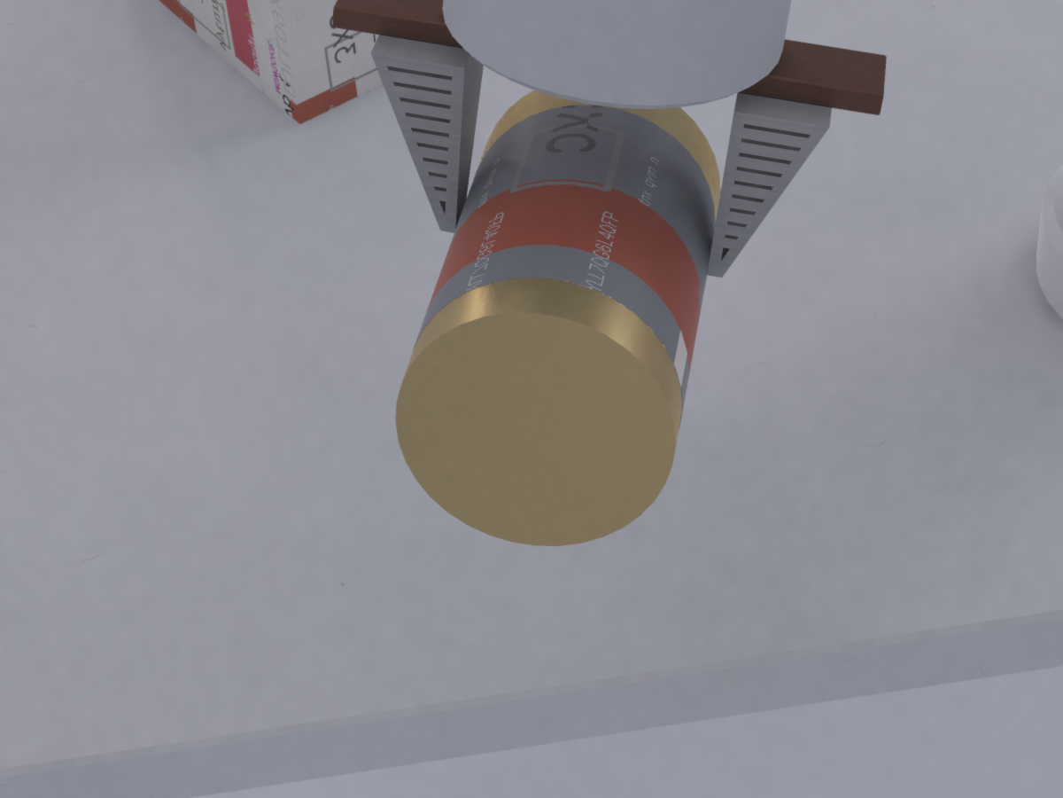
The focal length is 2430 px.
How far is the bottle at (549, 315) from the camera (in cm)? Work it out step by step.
Real span ≈ 6.3 cm
Opposite edges: (433, 295), (694, 342)
Span in the image = √((694 − 433)² + (342 − 295)²) = 265 px
Depth = focal length × real span / span in the image = 2430 × 6.3 / 265 = 57.8 cm
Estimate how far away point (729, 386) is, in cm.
91.2
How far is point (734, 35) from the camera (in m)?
0.556
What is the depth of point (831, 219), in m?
0.976
